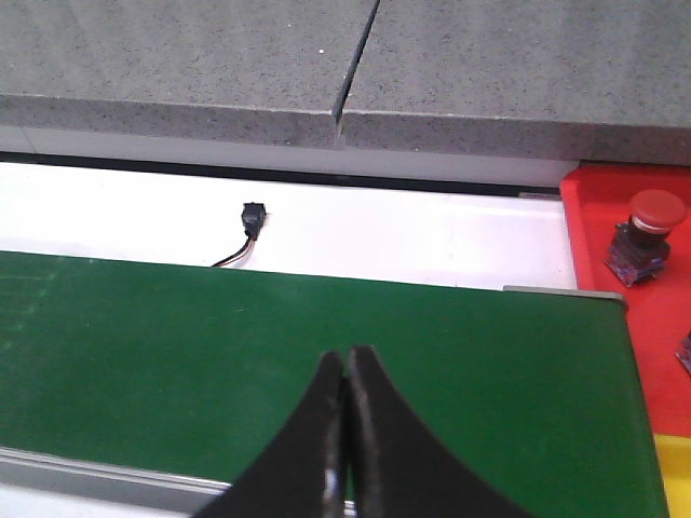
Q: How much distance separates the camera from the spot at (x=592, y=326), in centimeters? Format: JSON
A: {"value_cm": 33.8}
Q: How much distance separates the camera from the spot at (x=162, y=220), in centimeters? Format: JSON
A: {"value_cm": 53.3}
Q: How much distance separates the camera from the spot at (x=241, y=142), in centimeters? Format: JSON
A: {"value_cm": 52.0}
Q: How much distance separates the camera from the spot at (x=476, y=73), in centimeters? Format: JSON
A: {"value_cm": 50.1}
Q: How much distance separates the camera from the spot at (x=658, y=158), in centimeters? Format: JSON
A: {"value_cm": 45.1}
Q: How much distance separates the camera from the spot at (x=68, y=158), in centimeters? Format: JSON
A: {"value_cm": 60.9}
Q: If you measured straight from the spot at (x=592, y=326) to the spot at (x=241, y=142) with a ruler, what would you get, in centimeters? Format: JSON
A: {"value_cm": 34.9}
